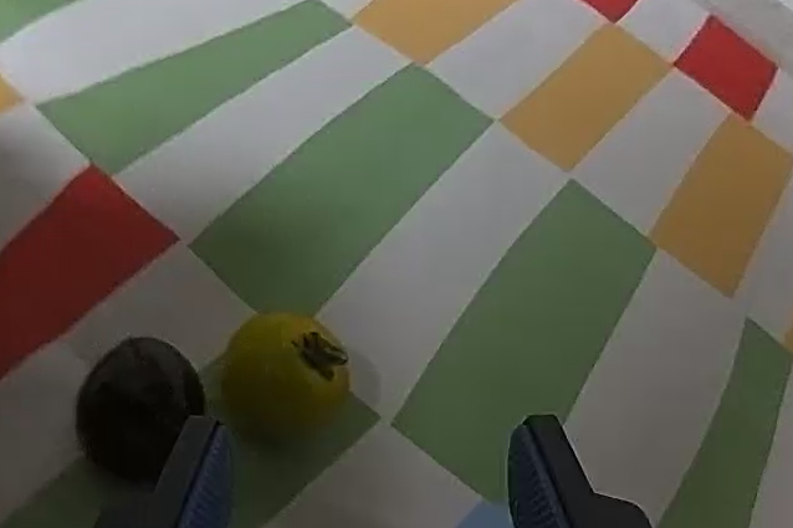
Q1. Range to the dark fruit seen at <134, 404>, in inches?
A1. ~5.8 in

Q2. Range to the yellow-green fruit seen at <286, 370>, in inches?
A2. ~6.3 in

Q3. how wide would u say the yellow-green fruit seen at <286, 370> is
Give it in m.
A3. ~0.028 m

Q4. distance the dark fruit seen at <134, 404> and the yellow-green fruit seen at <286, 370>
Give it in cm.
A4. ~3.3 cm

